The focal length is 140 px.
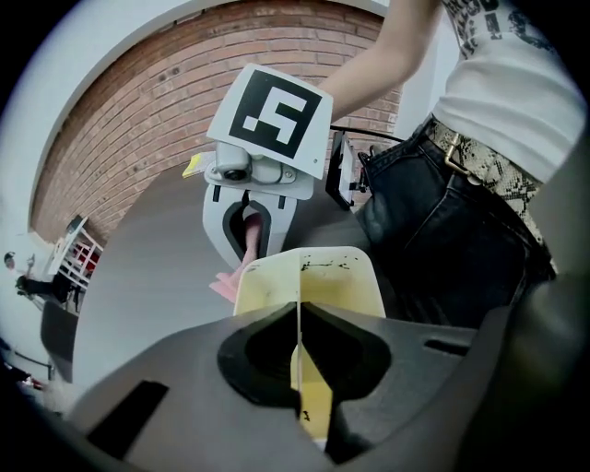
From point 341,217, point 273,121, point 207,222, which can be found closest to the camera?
point 273,121

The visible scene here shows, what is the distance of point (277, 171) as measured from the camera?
117mm

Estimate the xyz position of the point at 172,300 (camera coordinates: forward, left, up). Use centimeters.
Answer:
(17.9, 21.2, -11.5)

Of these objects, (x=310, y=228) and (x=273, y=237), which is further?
(x=310, y=228)

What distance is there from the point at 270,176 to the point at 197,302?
21.8cm

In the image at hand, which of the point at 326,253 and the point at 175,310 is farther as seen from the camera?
the point at 175,310

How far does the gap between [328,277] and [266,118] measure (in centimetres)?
14.7

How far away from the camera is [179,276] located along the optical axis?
0.207 meters

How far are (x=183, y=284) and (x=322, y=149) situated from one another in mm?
286

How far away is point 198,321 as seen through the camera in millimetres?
164

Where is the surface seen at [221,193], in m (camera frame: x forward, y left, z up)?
(0.123, 0.072, 0.040)

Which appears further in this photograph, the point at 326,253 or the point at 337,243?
the point at 337,243

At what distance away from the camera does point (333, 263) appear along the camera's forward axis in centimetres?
12.2

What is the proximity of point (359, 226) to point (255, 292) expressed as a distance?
0.225m

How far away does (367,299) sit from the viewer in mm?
108

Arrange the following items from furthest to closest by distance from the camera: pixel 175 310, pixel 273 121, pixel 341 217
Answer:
pixel 341 217, pixel 175 310, pixel 273 121

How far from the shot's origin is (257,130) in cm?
8.9

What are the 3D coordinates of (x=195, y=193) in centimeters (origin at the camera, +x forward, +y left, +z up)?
(37.1, 31.3, 12.8)

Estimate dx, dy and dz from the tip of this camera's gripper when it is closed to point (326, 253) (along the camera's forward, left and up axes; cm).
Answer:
(0.7, -1.8, 3.6)

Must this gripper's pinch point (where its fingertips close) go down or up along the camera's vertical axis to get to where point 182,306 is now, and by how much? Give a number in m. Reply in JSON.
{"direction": "down", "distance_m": 0.065}

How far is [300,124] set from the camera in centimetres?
9.4

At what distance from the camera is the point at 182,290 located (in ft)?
0.627

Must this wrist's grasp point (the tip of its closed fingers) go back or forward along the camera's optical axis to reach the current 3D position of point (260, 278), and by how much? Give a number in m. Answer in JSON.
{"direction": "forward", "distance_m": 0.026}

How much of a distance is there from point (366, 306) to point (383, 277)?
117 millimetres

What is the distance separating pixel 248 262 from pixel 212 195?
0.077m

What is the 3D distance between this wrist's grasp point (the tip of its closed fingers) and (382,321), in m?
0.063

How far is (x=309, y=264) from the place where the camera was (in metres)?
0.123
